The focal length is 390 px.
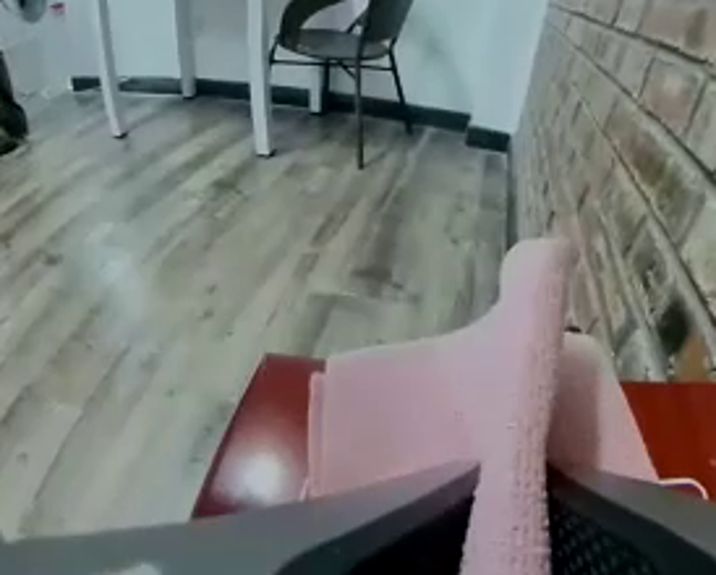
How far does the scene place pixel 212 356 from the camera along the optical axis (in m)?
0.839

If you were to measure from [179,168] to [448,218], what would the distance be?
0.997 m

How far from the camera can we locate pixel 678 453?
95 millimetres

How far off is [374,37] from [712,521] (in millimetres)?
1520

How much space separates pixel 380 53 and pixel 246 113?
2.637 ft

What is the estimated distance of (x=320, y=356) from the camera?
0.829 metres

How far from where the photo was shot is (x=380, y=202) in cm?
126.8

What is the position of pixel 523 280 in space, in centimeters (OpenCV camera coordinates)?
(5.0, -0.2, 11.4)

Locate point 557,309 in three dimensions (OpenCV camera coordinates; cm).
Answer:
(5.8, 0.7, 10.5)

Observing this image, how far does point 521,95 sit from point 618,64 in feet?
4.043

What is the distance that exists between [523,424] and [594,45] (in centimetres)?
62.3

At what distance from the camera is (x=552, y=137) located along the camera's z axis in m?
0.687

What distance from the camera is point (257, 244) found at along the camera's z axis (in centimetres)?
111.7

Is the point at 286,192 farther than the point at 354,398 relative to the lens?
Yes

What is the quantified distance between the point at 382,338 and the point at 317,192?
64.9 centimetres

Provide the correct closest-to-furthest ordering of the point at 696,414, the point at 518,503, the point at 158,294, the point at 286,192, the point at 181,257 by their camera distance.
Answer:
the point at 518,503
the point at 696,414
the point at 158,294
the point at 181,257
the point at 286,192

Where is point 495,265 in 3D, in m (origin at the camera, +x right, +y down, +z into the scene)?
(0.363, -0.060, 1.022)

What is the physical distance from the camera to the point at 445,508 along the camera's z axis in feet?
0.262

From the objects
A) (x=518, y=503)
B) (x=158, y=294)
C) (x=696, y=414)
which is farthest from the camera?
(x=158, y=294)

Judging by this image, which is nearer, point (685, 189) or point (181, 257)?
point (685, 189)

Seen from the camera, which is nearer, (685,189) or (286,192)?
(685,189)

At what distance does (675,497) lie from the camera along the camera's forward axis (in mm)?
60

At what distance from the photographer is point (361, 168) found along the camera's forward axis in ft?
4.741
